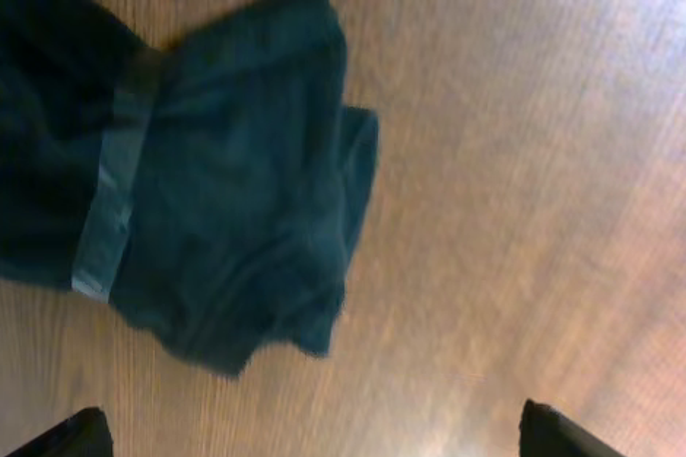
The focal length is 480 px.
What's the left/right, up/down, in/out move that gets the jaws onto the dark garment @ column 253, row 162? 0.015 m left, 0.034 m up, 0.089 m forward
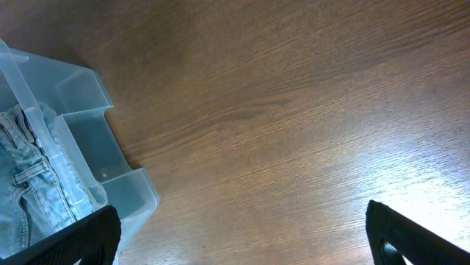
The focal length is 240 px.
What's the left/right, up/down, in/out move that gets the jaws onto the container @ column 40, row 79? 0.247 m left, 0.006 m up, 0.227 m forward
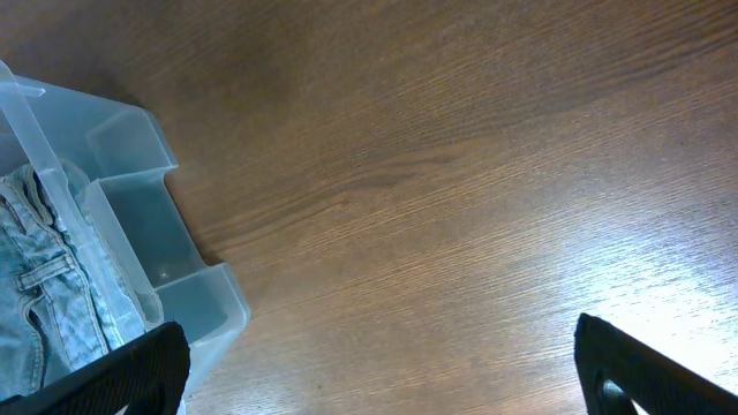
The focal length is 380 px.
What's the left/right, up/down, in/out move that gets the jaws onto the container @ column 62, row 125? 0.248 m left, 0.006 m up, 0.228 m forward
